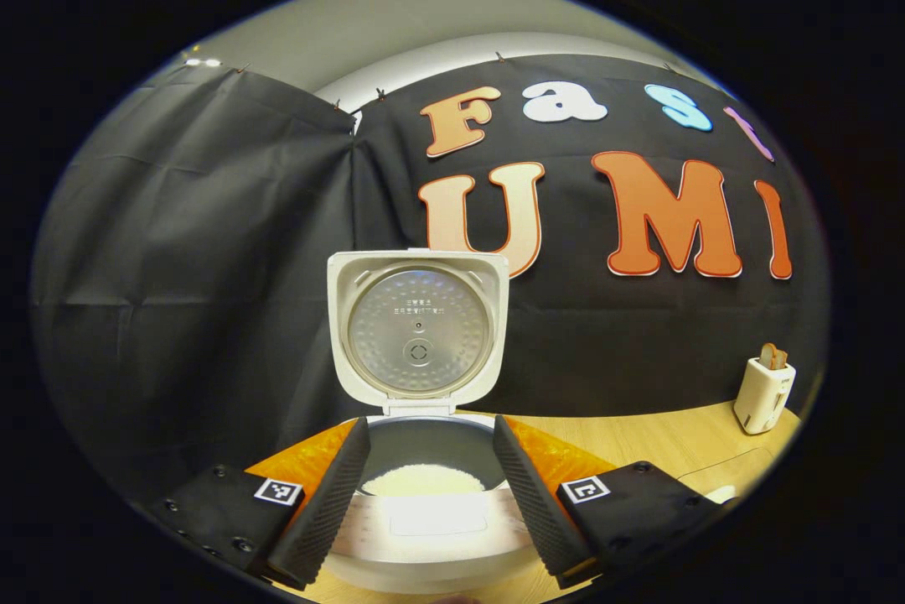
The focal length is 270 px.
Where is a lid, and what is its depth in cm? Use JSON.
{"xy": [415, 299], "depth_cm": 35.3}
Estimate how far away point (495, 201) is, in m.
0.578
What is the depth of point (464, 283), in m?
0.346
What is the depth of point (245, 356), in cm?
55.6
